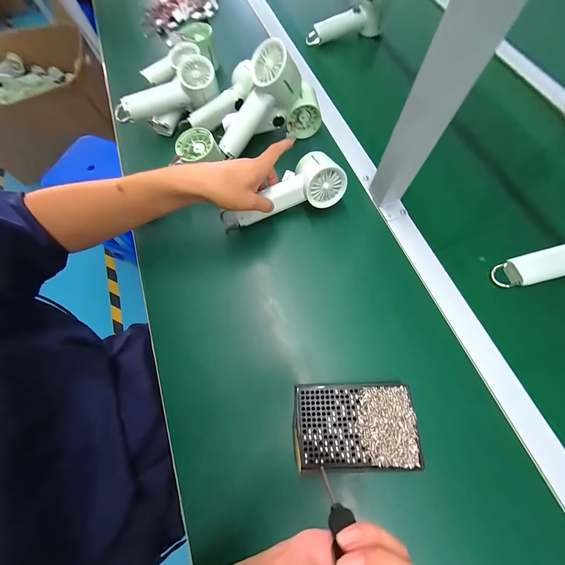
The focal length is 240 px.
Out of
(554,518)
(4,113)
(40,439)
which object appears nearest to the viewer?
(40,439)

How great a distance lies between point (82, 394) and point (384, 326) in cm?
51.4

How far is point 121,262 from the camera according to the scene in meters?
1.13

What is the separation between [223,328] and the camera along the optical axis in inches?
19.73

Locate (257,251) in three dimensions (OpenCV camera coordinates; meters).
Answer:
(-0.045, -0.058, 0.441)

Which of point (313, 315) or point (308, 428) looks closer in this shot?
point (308, 428)

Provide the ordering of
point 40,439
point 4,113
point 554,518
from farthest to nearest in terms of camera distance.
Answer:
1. point 4,113
2. point 554,518
3. point 40,439

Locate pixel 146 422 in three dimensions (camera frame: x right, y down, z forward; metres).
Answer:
(-0.200, 0.206, 0.353)

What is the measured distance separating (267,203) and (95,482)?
0.40 meters

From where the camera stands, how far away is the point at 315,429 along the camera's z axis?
286mm

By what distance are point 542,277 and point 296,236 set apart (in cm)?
36.0

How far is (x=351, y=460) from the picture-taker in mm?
275

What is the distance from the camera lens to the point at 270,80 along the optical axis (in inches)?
14.18

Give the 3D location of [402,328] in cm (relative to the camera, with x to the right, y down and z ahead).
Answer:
(24.7, 9.4, 49.4)

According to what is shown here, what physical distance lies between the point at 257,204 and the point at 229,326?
0.28 meters

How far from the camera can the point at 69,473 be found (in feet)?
0.86

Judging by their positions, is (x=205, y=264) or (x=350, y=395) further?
(x=205, y=264)

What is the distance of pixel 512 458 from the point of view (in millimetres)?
366

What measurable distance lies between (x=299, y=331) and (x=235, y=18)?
29.23 inches

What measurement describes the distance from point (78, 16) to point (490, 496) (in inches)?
60.09

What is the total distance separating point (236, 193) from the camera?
30.2 centimetres

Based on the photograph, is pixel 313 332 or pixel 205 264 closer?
pixel 205 264

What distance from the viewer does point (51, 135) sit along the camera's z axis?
1.03m
